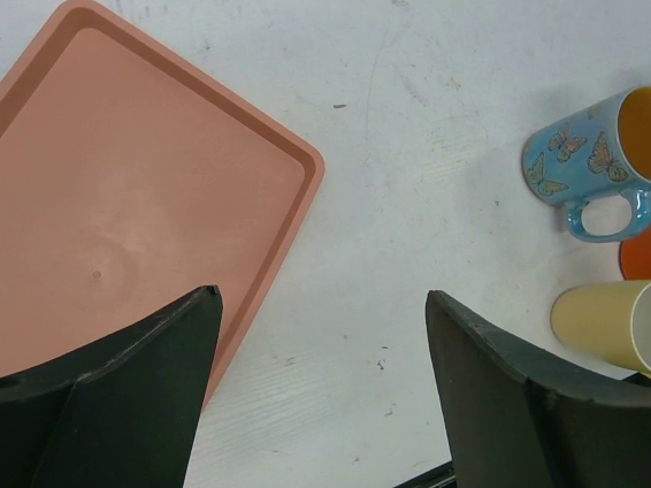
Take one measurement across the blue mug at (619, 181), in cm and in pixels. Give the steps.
Real span ~ 11.5 cm
Endpoints: (586, 109), (642, 230)
Apparent span = sqrt((642 - 586)**2 + (230 - 109)**2) = 133 px
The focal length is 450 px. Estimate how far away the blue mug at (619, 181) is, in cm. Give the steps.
Distance from the camera = focal length * real span / apparent span = 450 * 11.5 / 133 = 38.9 cm
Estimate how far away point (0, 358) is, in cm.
30.9
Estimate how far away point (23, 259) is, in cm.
31.8
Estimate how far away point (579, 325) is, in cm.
42.3
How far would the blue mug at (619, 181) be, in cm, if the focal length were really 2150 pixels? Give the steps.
Distance from the camera = focal length * real span / apparent span = 2150 * 11.5 / 133 = 185.9 cm
